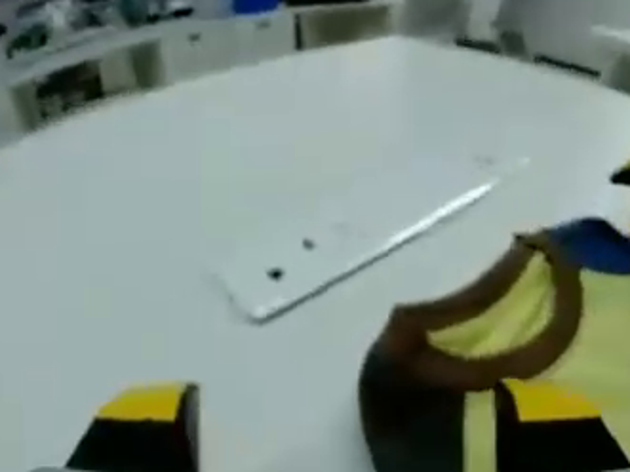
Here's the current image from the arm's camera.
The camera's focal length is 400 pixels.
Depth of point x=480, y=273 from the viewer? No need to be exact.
Approximately 232mm.
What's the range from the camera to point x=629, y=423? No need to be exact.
Approximately 128mm.
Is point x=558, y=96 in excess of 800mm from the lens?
No.
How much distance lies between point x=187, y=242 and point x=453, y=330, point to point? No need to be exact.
Approximately 191mm.
